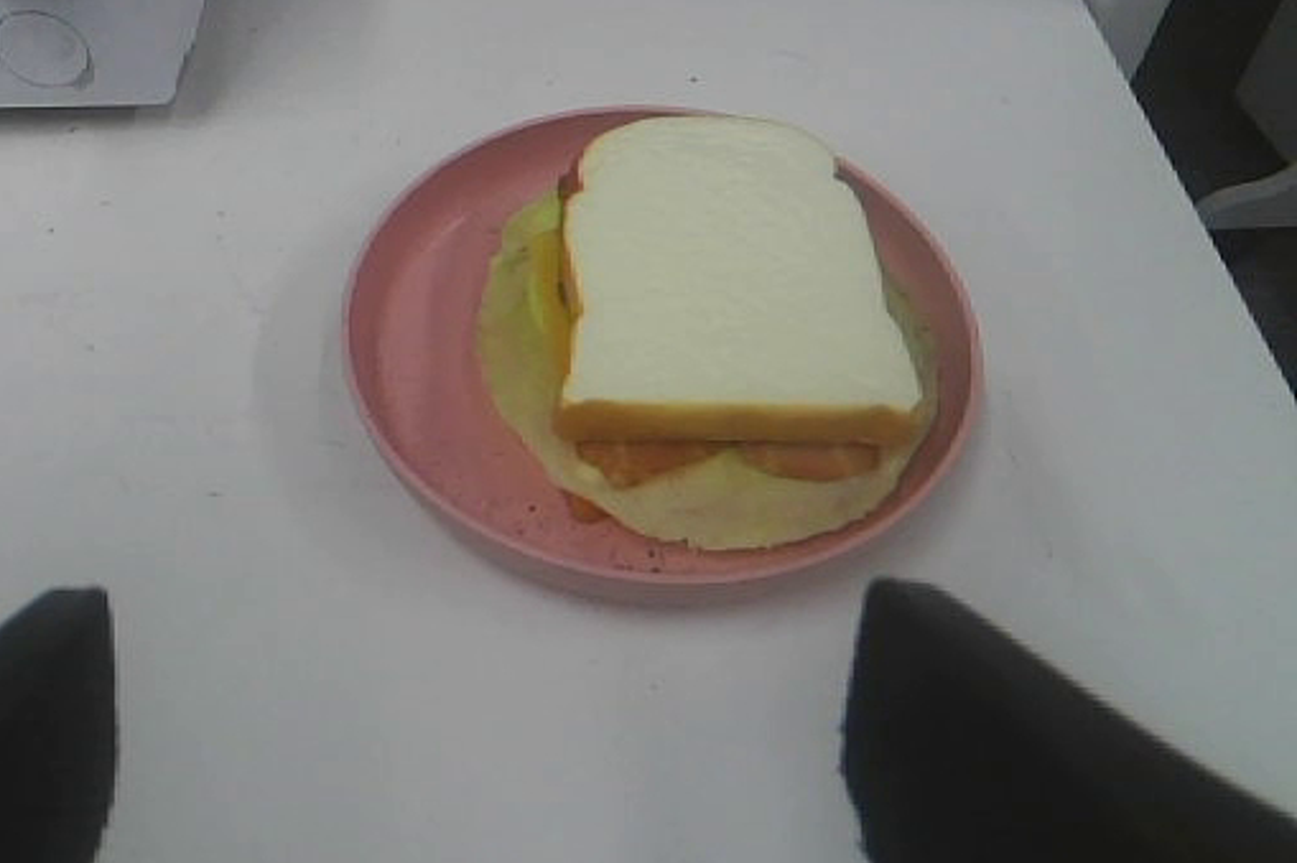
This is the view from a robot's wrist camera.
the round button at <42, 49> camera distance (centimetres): 50
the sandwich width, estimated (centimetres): 13
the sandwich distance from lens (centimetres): 39
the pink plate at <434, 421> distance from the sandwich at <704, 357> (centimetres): 10
